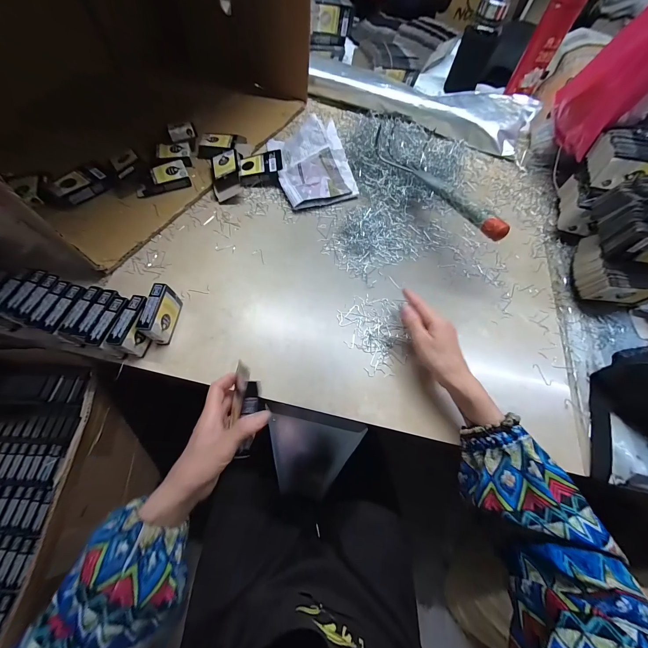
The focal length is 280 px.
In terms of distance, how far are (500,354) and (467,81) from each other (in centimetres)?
75.1

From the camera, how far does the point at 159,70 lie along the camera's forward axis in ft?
2.03

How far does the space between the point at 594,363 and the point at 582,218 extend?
0.27m

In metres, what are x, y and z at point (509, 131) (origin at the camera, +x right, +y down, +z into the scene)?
(0.423, -0.438, 0.628)

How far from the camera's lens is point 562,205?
54.9cm

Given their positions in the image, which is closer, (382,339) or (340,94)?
(382,339)

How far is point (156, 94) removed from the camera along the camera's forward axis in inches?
24.77

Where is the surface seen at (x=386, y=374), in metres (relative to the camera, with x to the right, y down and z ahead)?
(0.092, 0.075, 0.408)

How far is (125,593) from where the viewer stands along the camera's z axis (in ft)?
0.78

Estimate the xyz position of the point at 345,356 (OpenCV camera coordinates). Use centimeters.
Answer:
(3.2, 5.0, 41.7)

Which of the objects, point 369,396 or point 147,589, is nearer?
point 147,589

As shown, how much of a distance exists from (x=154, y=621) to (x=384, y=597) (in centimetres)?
34.1

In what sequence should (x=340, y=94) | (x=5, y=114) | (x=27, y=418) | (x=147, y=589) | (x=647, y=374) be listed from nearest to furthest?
(x=147, y=589)
(x=647, y=374)
(x=5, y=114)
(x=27, y=418)
(x=340, y=94)

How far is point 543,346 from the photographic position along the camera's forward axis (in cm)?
44.3

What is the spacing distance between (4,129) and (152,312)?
425 mm

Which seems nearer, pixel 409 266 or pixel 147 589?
pixel 147 589

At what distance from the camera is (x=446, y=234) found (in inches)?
21.04

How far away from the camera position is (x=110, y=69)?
1.777 ft

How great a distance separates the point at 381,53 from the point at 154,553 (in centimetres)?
102.2

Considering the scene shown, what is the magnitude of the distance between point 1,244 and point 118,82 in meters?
0.39

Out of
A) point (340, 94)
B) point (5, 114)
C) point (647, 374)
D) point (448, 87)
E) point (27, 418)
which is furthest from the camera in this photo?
point (448, 87)

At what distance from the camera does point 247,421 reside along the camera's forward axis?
0.30m

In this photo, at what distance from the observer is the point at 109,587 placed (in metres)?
0.24
